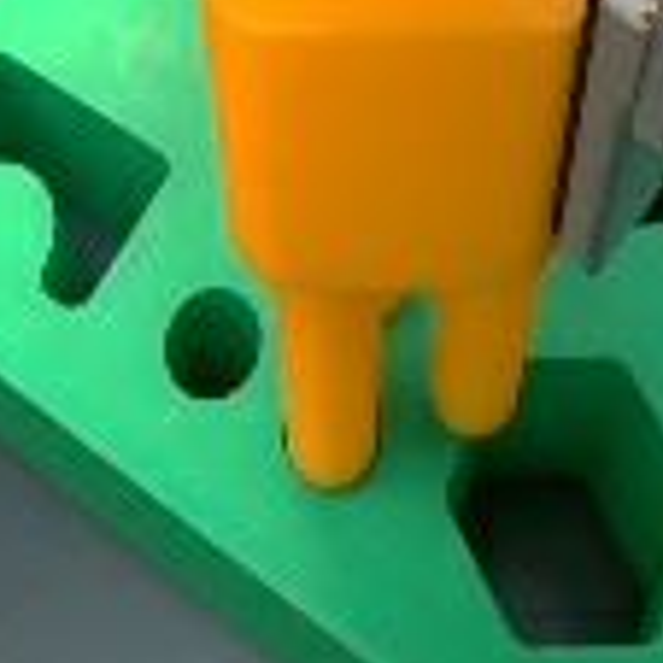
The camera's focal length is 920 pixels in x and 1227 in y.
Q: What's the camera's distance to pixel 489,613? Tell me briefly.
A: 18.5 cm from the camera.
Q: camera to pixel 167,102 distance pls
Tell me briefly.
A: Maybe 23.8 cm.
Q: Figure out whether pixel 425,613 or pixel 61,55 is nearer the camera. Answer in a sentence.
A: It looks like pixel 425,613 is nearer.
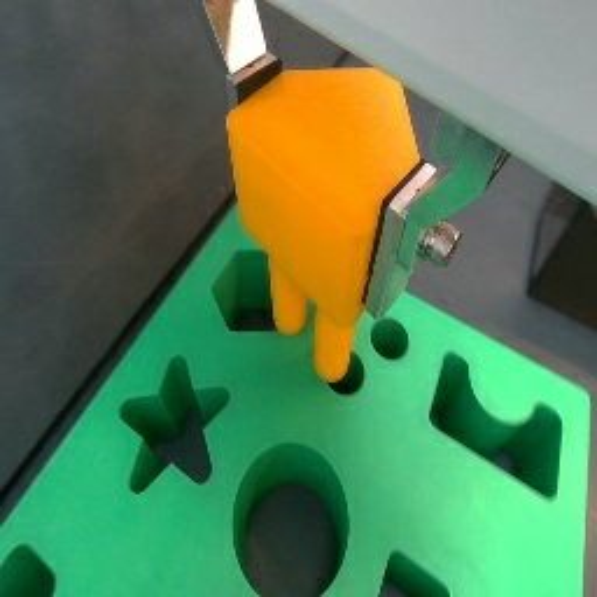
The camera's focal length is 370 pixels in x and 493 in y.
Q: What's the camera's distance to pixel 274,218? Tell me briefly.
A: 13.5 cm from the camera.
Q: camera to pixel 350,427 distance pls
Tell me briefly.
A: Maybe 18.6 cm.
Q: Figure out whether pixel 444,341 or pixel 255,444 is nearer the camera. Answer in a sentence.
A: It looks like pixel 255,444 is nearer.
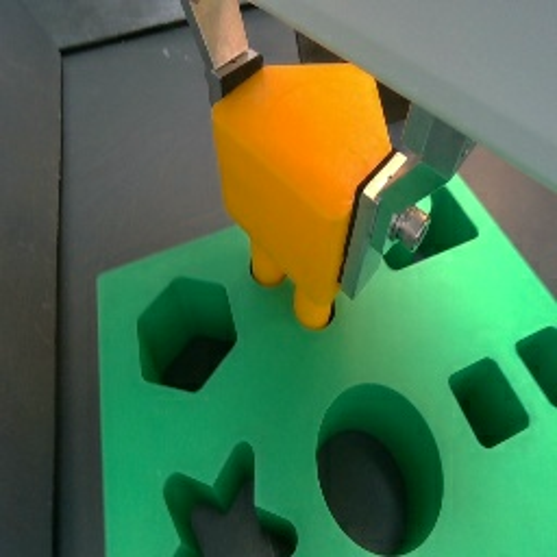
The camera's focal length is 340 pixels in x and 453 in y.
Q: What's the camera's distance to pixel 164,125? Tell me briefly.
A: 33.4 cm from the camera.
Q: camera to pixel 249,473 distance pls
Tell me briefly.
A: Maybe 17.5 cm.
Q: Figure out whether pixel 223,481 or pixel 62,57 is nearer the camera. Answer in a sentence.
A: It looks like pixel 223,481 is nearer.
